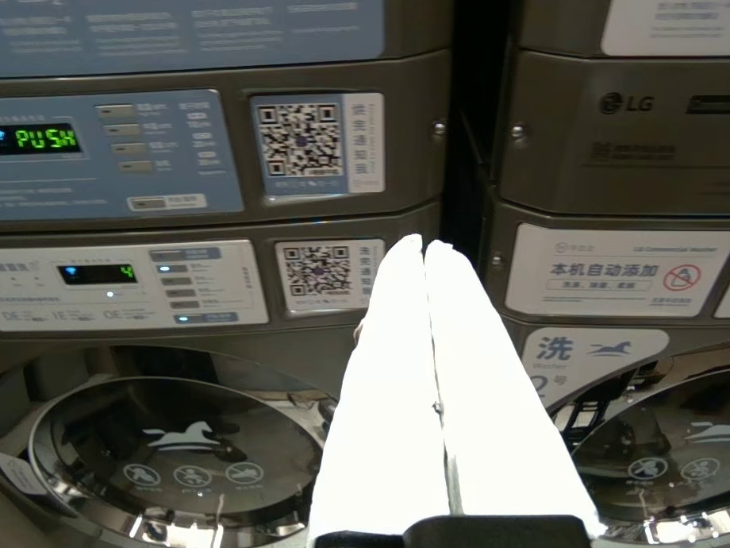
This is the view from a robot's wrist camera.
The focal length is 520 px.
Prompt: Suppose the label reading LG Commercial Dryer at 588,272 leans over sideways onto the QR label at 328,268. Which side of the label reading LG Commercial Dryer at 588,272 should be propped, right or left, camera's view?
Response: Left

Prompt: If the photo is rotated 90 degrees clockwise, which ends up farther right: the label reading LG Commercial Dryer at 588,272 or the QR sticker at 299,125?
Response: The QR sticker

Prompt: Which way, right or left in the camera's view, would the QR sticker at 299,125 move if kicked on the side turned away from the label reading LG Commercial Dryer at 588,272?
Response: Right

